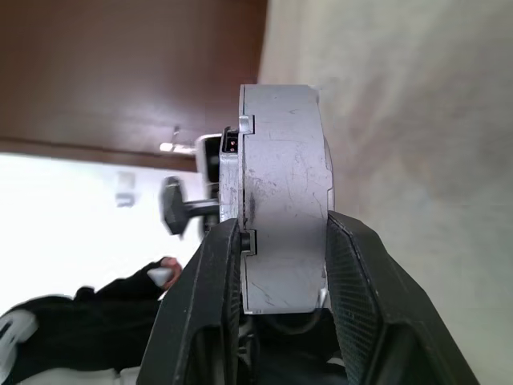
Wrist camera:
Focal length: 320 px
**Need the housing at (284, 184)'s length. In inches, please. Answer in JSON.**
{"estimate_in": 3.3}

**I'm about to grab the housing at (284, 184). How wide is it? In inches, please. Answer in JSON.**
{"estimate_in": 1.1}

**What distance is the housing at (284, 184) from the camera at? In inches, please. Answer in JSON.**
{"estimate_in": 3.9}

